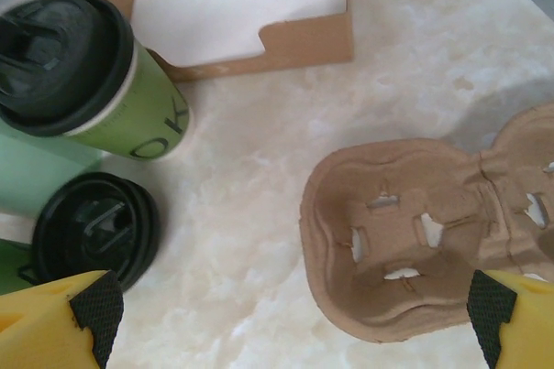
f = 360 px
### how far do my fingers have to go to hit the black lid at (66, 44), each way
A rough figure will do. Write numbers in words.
left one hundred twenty millimetres, up forty-two millimetres, forward one hundred twenty-six millimetres

